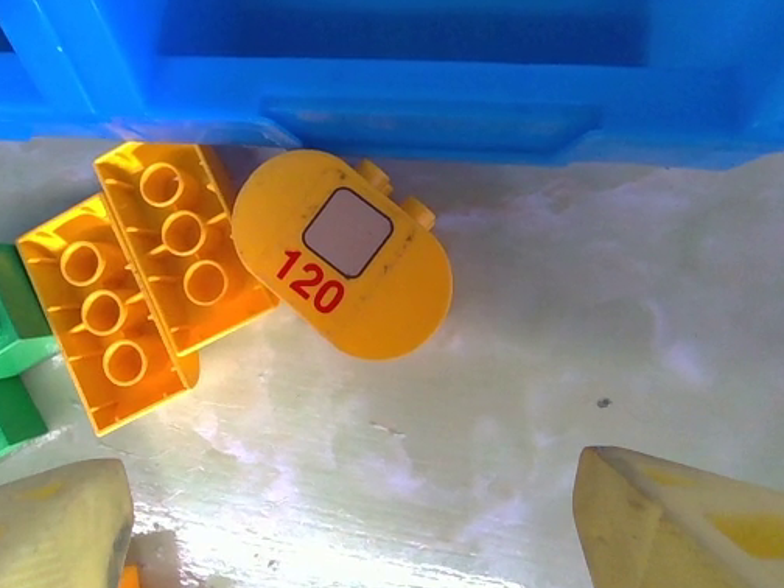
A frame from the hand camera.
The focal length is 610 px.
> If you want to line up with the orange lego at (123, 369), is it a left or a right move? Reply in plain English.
To line up with the orange lego at (123, 369), the gripper must shift left.
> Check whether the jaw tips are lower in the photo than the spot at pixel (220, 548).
Nope.
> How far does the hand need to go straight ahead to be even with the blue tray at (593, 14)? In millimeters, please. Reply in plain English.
Moving straight along its axis, the tool tip reaches the level of the blue tray at (593, 14) after 123 millimeters.
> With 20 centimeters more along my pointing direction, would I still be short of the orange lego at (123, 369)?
Nope
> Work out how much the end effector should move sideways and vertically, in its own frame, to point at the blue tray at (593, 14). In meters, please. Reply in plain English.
Aligning the claw with the blue tray at (593, 14) in the gripper frame takes 0.074 meters to the right and 0.059 meters up.
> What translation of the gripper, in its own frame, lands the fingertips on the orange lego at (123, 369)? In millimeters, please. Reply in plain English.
The TCP reaches the orange lego at (123, 369) after a tool-frame translation of 65 millimeters to the left, 34 millimeters down and 75 millimeters forward.
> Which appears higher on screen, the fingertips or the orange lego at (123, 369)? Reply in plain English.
In the 2D image, the orange lego at (123, 369) appears higher than the fingertips.
